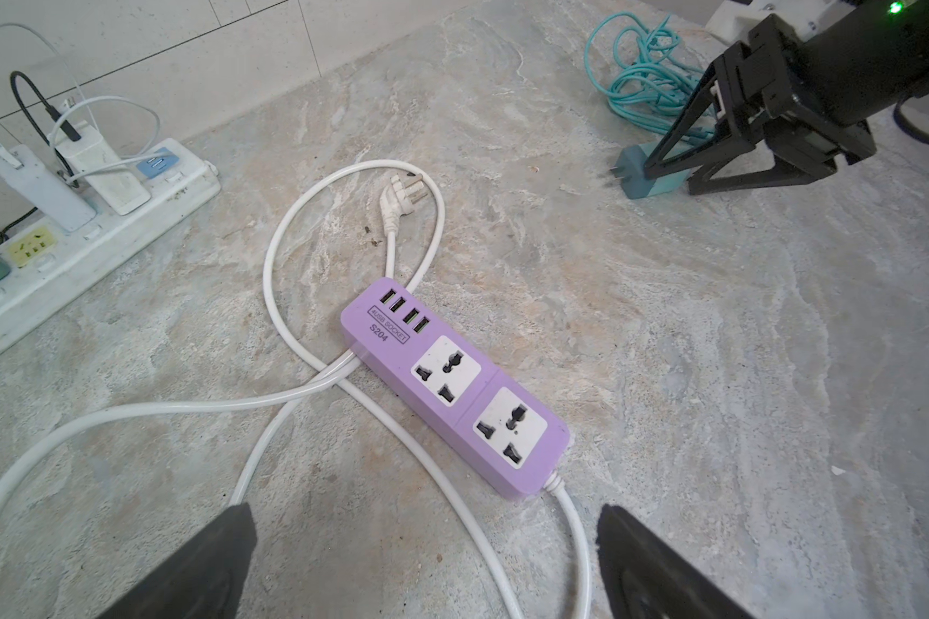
**Question:** Trimming the picture from its left side, which would disappear sooner: the white power strip at <20, 314> or the purple power strip at <492, 422>?
**Answer:** The white power strip.

**Question:** If a box is put right beside the purple power strip at <492, 422> on its left-hand side in the picture, is it horizontally closer to the white power strip at <20, 314> than the purple power strip at <492, 422> is?
**Answer:** Yes.

